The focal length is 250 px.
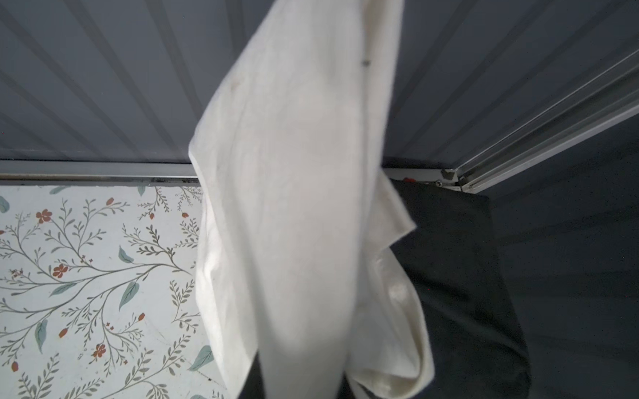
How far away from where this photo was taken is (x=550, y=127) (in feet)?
1.066

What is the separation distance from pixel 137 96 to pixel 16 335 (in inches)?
11.54

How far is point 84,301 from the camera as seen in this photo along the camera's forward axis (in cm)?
27.5

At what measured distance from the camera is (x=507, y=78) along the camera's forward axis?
259 mm

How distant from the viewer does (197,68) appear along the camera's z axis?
0.212 m

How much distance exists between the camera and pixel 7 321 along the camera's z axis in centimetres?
25.4

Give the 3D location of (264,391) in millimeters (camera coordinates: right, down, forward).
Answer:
(-14, 44, 61)

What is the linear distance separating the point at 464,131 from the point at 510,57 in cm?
11.8

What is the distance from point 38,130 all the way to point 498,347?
57.0cm

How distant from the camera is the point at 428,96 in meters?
0.273

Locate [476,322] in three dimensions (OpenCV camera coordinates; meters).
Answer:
(0.158, 0.117, 0.269)

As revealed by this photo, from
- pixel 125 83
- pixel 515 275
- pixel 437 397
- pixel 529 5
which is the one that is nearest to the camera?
pixel 529 5

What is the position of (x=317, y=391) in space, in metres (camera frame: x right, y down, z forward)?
(-0.001, 0.044, 0.062)

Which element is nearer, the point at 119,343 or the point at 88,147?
the point at 119,343

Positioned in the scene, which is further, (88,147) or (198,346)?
(88,147)

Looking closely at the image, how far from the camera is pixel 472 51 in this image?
22.5 cm

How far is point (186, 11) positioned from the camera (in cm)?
16.6

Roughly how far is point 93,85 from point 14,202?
0.226 metres

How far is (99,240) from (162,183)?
0.335 ft

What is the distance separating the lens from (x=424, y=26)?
19.7 cm

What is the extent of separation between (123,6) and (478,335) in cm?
40.8

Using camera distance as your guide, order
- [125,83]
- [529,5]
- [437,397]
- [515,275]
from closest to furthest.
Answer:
[529,5] < [125,83] < [437,397] < [515,275]

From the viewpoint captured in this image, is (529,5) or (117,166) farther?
(117,166)
